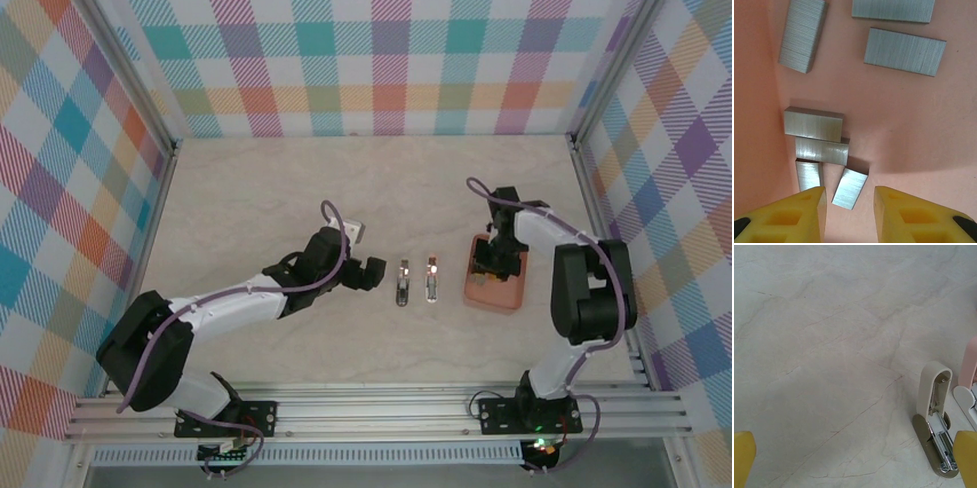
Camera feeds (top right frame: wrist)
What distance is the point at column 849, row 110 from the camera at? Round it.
Somewhere near 4 in.
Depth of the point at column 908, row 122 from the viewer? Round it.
I'd estimate 4 in.
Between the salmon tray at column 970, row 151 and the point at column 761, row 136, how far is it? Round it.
About 4 in, straight-line.
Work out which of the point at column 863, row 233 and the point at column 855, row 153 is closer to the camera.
The point at column 855, row 153 sits closer.
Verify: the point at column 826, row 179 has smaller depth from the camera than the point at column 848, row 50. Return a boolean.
false
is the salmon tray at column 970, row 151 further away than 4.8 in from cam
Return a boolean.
false
